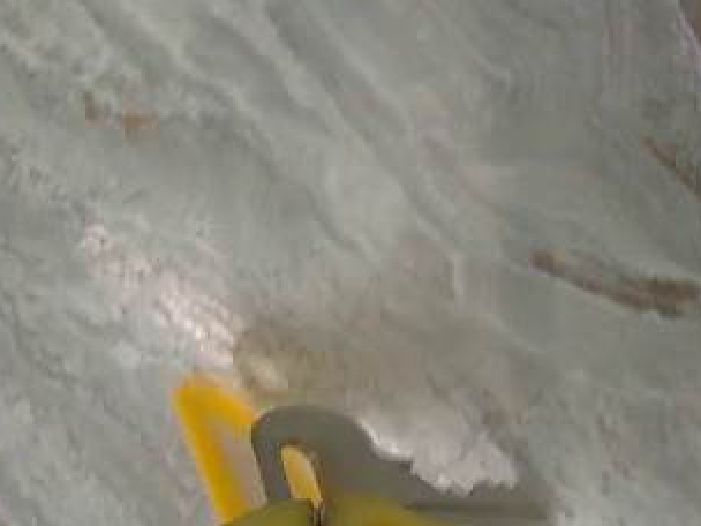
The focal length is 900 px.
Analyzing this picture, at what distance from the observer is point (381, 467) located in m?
0.14

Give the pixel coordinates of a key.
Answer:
(365, 462)

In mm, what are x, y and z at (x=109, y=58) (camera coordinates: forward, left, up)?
(140, 38, 32)

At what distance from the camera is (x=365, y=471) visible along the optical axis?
0.14m

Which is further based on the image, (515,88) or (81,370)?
(81,370)

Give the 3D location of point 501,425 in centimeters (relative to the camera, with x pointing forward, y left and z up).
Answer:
(13.8, -2.3, -2.4)

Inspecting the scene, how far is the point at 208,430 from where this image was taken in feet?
0.49

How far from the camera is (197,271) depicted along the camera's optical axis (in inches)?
5.67

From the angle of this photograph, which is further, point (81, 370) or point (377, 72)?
point (81, 370)

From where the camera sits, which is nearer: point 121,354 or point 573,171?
point 573,171

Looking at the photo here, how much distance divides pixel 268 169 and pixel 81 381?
0.05 metres

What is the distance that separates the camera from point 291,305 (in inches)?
5.57

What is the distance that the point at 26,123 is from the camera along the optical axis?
0.477 ft

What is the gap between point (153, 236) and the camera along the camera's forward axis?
14.4 cm

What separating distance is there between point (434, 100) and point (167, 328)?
0.187ft

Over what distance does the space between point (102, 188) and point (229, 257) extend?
24mm

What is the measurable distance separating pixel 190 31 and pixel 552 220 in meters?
0.06

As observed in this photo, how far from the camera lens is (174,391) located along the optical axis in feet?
0.49
